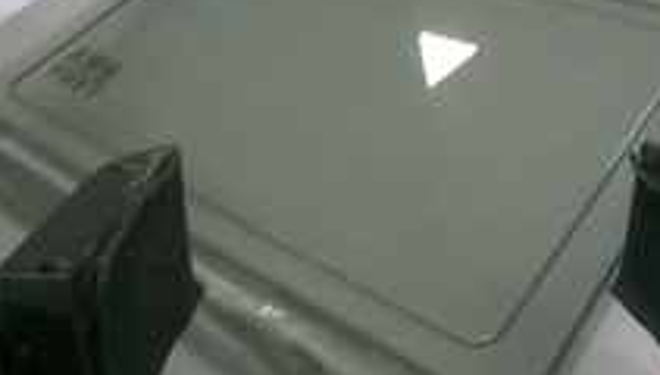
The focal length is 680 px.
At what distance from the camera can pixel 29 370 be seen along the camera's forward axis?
65 mm

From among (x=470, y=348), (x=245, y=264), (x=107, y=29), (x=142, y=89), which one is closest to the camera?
(x=470, y=348)

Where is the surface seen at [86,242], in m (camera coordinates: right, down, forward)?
(-0.022, 0.005, 0.063)

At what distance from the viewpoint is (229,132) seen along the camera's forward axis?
20.5 cm

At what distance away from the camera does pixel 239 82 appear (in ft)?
0.713

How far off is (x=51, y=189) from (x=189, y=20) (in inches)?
3.01

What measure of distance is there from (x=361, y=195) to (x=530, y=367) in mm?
62

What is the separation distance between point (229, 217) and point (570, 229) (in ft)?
0.291

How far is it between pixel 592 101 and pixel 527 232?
0.041 m

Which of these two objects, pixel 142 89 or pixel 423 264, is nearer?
pixel 423 264

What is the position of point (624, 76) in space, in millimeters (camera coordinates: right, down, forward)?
(75, -28, 171)

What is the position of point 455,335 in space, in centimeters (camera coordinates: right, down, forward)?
(2.7, 3.2, 14.6)

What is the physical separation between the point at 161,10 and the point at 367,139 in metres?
0.112

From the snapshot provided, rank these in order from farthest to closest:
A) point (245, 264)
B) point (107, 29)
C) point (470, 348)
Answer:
point (107, 29), point (245, 264), point (470, 348)

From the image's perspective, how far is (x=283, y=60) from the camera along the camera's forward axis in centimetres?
21.6

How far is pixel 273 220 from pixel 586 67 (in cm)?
9.2

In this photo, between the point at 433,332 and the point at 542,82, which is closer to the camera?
the point at 433,332

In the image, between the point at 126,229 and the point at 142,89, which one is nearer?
the point at 126,229

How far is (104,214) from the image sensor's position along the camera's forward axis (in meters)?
0.068

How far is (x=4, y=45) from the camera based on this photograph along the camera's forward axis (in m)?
0.274

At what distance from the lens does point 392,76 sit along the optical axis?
7.77 inches

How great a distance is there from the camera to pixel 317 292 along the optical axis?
163mm

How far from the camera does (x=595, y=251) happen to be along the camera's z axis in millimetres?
146
